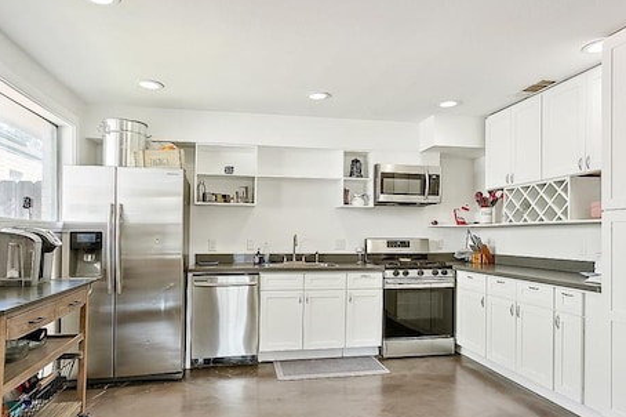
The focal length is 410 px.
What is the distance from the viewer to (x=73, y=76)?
3.27 m

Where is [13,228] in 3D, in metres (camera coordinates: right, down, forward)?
(-1.81, 0.13, 2.42)

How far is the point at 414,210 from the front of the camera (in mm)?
4886

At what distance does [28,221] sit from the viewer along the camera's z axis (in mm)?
2851

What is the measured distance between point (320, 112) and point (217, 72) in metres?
1.35

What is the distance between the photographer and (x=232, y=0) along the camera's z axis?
221cm

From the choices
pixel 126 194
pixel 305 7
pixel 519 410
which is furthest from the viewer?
pixel 126 194

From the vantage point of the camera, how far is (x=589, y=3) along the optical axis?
2.26 m

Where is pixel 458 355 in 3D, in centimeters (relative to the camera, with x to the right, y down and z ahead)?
(151, 154, 416)

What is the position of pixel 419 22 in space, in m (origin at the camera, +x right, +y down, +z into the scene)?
(0.61, -1.06, 2.44)

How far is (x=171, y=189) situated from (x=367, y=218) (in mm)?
2256

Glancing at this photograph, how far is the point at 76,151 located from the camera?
3761 mm

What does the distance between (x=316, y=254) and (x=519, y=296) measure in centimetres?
207

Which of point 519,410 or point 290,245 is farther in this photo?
point 290,245

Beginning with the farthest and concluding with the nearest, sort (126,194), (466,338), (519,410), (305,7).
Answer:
(466,338) → (126,194) → (519,410) → (305,7)

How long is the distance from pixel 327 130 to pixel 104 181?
227cm

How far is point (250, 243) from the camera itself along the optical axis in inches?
175

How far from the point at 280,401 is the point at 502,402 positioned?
5.45 ft

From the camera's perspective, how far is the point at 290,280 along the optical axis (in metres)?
3.89

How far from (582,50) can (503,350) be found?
92.0 inches

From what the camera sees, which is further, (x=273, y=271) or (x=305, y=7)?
(x=273, y=271)

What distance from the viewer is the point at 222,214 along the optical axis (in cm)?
441
